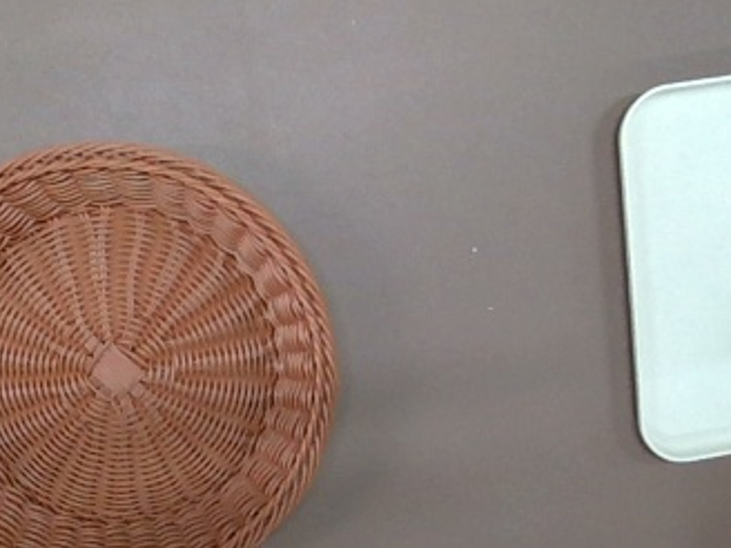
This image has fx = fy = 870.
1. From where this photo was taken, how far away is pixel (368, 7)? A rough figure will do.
593 millimeters
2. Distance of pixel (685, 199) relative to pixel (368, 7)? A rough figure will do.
254 millimeters
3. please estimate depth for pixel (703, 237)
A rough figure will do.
637 millimeters
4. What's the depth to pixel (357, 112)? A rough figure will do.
596 millimeters
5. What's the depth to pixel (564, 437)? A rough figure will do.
635 millimeters
